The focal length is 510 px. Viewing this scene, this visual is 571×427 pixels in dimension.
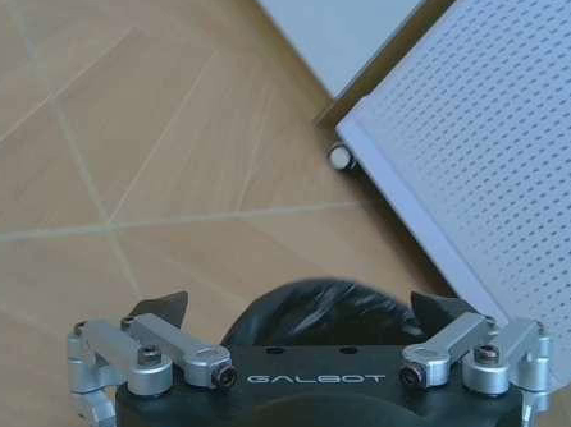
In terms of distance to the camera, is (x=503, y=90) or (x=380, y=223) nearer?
(x=503, y=90)

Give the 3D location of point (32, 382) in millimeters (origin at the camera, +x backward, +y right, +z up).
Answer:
(-415, -208, -140)

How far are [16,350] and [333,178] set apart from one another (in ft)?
2.12

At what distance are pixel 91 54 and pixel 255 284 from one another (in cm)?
43.1

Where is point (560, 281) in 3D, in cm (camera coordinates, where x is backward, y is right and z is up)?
(-73.3, 39.4, -9.8)

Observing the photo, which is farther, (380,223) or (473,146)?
(380,223)

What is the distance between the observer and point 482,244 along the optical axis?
0.80 meters

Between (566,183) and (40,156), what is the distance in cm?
69.4

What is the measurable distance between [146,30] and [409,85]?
47.9 cm

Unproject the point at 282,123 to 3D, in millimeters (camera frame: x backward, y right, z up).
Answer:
(-972, -6, 175)

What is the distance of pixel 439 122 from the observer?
32.59 inches

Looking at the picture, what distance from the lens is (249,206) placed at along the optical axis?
74.3 cm

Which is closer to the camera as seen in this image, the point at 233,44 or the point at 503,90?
the point at 503,90

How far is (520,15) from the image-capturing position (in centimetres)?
73.5

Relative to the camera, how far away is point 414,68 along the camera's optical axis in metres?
0.85

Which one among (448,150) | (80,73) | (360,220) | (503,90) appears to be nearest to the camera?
(80,73)

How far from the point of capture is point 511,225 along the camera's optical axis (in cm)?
76.9

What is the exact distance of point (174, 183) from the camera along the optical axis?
0.67 meters

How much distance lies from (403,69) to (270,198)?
0.33 m

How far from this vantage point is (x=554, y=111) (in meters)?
0.72

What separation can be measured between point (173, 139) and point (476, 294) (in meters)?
0.53

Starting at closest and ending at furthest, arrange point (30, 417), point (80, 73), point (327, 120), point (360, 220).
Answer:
point (30, 417) → point (80, 73) → point (360, 220) → point (327, 120)

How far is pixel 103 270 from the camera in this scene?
52.1 centimetres
